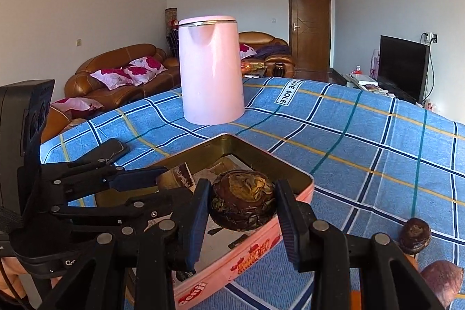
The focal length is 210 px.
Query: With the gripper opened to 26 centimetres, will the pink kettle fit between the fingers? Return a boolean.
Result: true
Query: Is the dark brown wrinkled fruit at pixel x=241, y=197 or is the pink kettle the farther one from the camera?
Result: the pink kettle
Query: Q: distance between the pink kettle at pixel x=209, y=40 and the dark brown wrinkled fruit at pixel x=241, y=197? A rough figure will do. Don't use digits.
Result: thirty-three centimetres
